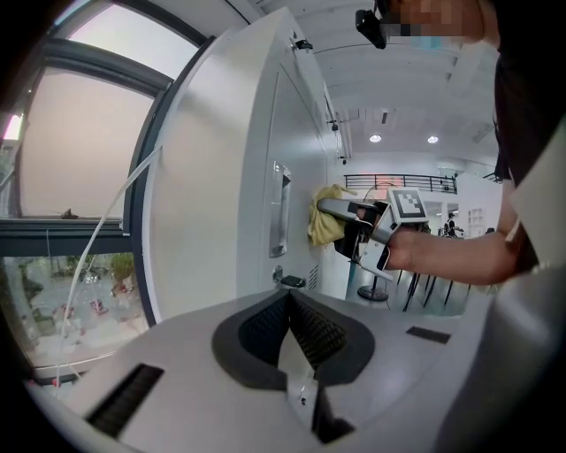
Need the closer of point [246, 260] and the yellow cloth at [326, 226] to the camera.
point [246, 260]
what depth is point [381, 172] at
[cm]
454.5
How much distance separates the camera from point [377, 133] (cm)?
370.4
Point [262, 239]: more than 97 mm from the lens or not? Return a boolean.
true
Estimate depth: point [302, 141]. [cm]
20.7
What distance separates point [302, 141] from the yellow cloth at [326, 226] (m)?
0.158
